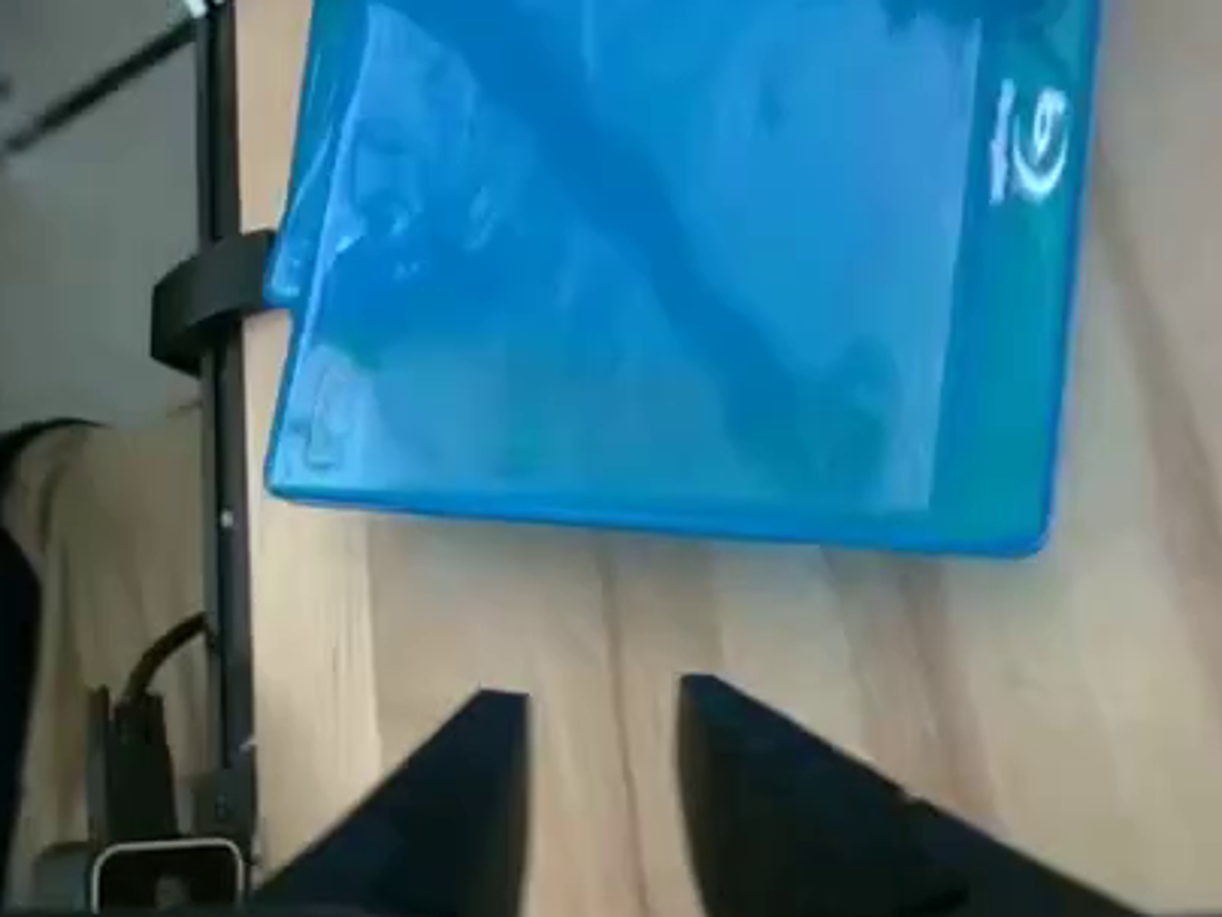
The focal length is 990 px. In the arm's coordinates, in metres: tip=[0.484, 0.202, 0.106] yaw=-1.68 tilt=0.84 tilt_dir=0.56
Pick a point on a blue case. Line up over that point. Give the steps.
Blue case: pixel (676, 264)
Spot straight below the gripper: (870, 759)
Offset right in the picture ≈ -0.017 m
Offset up in the picture ≈ 0.094 m
Picture right, in the arm's axes = (cos(yaw), sin(yaw)) = (cos(-1.68), sin(-1.68)) = (-0.109, -0.994)
Picture up, in the arm's axes = (-sin(yaw), cos(yaw)) = (0.994, -0.109)
Move = offset right * picture right + offset up * picture up = -0.017 * (-0.109, -0.994) + 0.094 * (0.994, -0.109) = (0.095, 0.007) m
New position = tip + move = (0.484, 0.202) + (0.095, 0.007) = (0.579, 0.209) m
Length of the move = sqrt(0.095^2 + 0.007^2) = 0.095 m
Lined up to begin with (within 0.02 m)? 0.095 >= 0.02, so no
